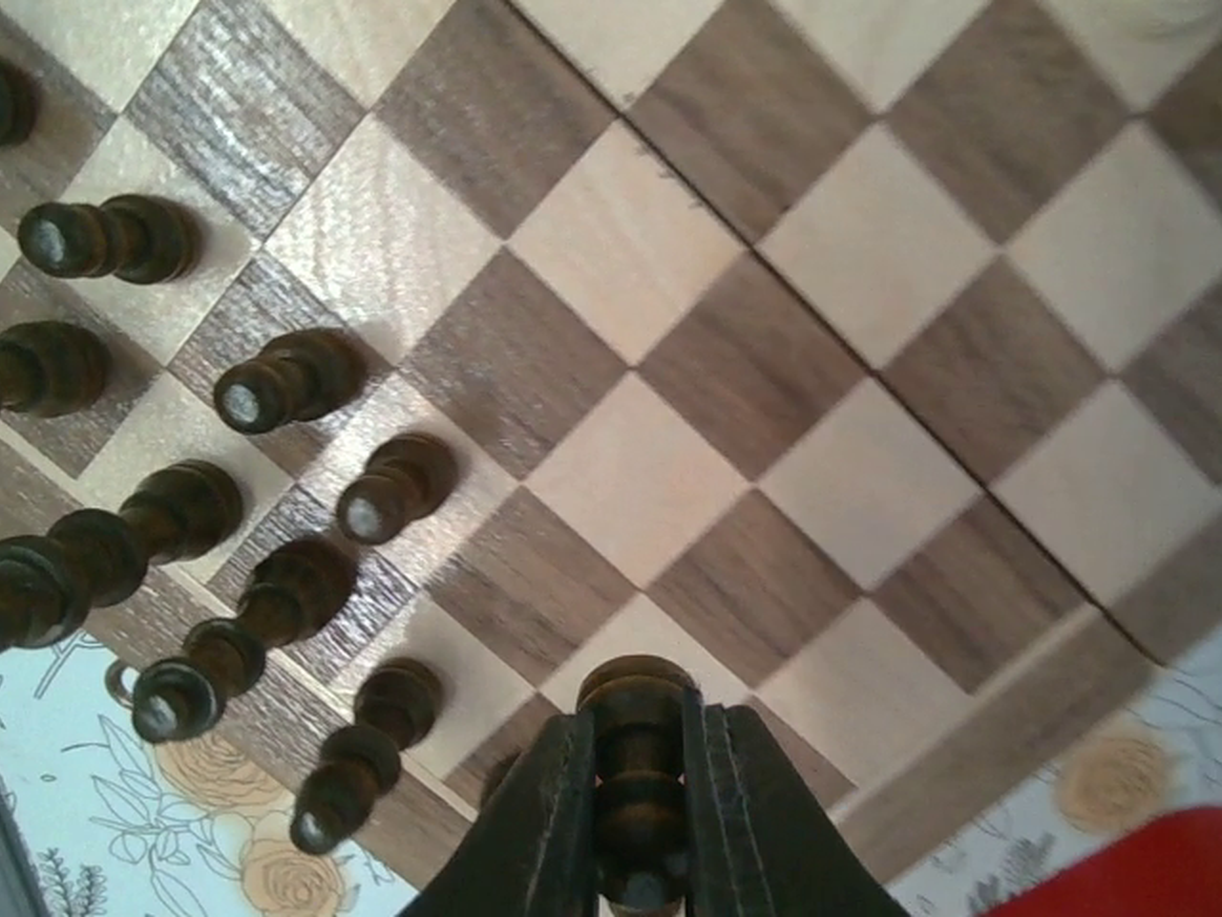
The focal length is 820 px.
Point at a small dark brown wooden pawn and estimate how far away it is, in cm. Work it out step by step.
Pixel: (130, 237)
Opposite edges: (18, 239), (199, 239)
Size in pixels = 199 - 18 = 181 px
Actual size ~ 2.8 cm
Depth = focal length * actual size / size in pixels = 820 * 2.8 / 181 = 12.7 cm
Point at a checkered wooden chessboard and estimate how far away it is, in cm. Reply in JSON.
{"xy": [873, 333], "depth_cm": 14.2}
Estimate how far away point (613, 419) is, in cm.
14.8
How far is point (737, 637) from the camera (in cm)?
15.8
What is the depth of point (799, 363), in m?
0.144
